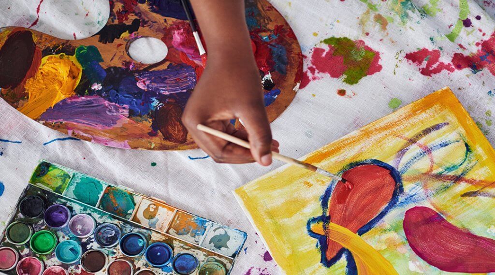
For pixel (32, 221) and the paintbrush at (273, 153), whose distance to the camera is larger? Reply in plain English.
The farther one is pixel (32, 221).
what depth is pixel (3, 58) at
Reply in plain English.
It's about 699 millimetres away.
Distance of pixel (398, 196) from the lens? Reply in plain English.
Around 679 millimetres.
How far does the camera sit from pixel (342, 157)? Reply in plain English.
Maybe 685 millimetres.
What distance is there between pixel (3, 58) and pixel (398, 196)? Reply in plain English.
Best guess: 497 millimetres.
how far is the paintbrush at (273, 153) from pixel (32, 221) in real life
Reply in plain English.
~314 millimetres
